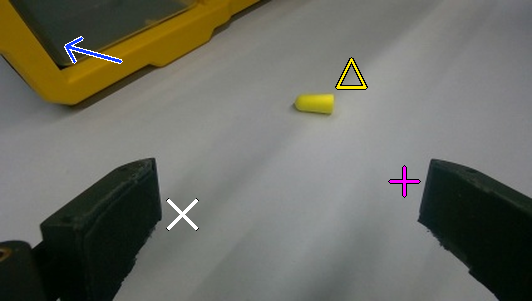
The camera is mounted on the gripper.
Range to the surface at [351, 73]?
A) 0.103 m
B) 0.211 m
B
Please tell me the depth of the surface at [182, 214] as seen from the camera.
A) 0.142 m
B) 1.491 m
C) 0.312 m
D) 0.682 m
A
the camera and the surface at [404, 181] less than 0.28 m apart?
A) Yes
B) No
A
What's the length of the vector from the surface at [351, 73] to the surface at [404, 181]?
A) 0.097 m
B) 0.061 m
A
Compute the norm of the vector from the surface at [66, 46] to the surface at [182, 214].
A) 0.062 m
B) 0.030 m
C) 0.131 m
C
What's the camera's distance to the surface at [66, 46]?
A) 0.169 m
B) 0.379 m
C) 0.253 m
A
